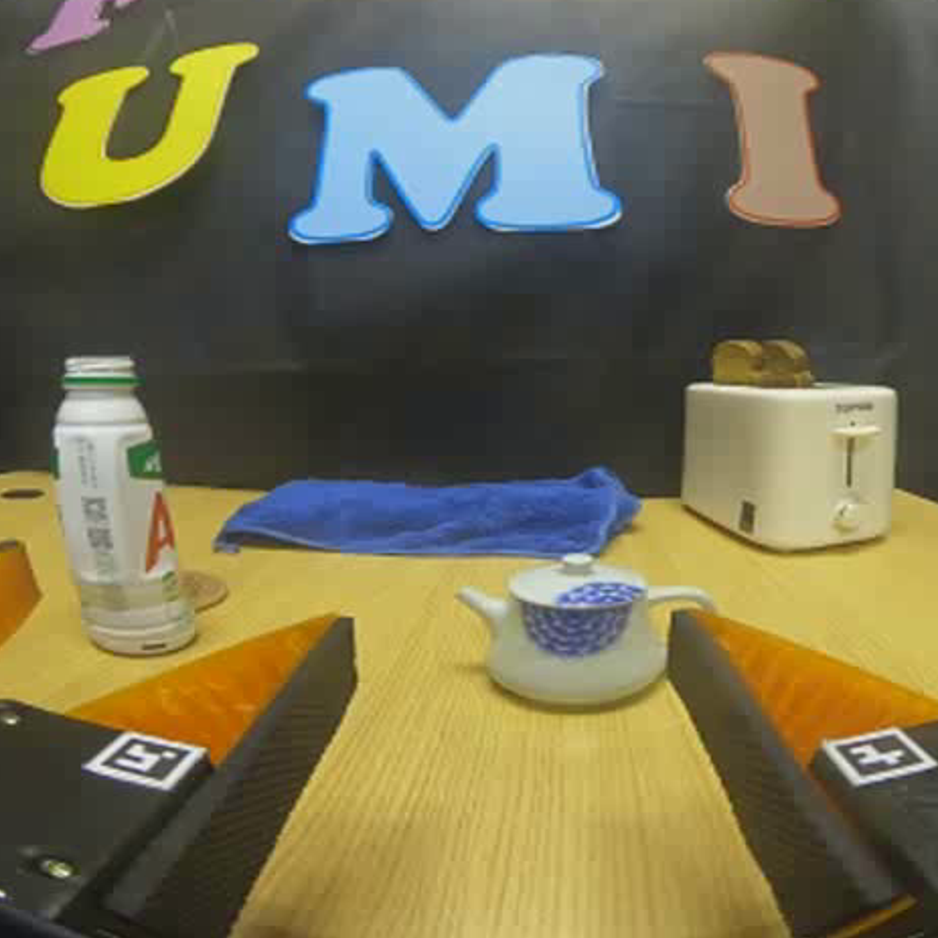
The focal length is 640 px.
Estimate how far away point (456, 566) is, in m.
0.482
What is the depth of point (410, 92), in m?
0.700
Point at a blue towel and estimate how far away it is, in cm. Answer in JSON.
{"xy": [493, 519], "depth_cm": 53.6}
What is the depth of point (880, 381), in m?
0.665
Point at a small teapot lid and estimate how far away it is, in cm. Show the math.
Position in the image: (582, 584)
Endpoints: (511, 580), (643, 580)
Size in pixels = 643 - 511 = 132 px
Actual size ≈ 5.9 cm
Depth = focal length * actual size / size in pixels = 640 * 5.9 / 132 = 28.6 cm
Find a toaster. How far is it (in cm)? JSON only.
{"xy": [789, 448], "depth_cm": 45.3}
